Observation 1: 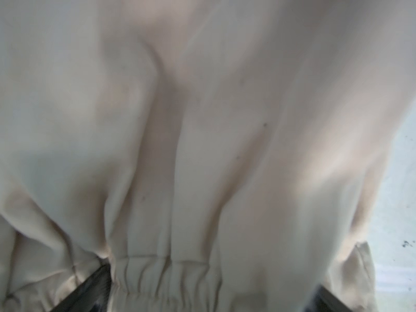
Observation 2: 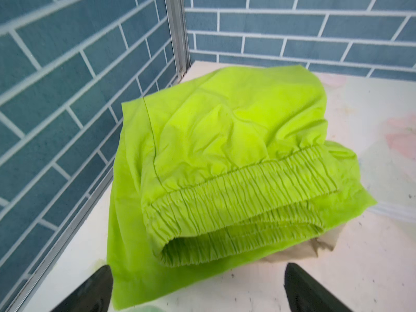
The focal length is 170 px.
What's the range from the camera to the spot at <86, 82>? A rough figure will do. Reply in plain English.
Measured from the camera, the spot at <86, 82> is 10 inches away.
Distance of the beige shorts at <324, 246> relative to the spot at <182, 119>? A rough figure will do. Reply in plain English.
As the crow flies, the spot at <182, 119> to the beige shorts at <324, 246> is 8 inches.
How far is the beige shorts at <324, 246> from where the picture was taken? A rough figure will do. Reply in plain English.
The beige shorts at <324, 246> lies at roughly 8 inches from the camera.
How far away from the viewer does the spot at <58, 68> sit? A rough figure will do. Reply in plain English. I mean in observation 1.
From where the picture was taken, the spot at <58, 68> is about 3 inches away.
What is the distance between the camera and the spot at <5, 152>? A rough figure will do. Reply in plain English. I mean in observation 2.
The camera sees the spot at <5, 152> at a depth of 7 inches.
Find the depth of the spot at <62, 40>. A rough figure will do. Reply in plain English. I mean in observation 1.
Looking through the camera, the spot at <62, 40> is about 3 inches away.
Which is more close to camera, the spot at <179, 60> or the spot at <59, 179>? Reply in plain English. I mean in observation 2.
Looking at the spot at <179, 60> and the spot at <59, 179>, what sits nearer the lens is the spot at <59, 179>.
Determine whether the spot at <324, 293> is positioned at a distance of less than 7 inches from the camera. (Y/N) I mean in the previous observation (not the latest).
Y
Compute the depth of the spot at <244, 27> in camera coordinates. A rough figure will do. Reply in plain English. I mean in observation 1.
The estimated depth of the spot at <244, 27> from the camera is 3 inches.
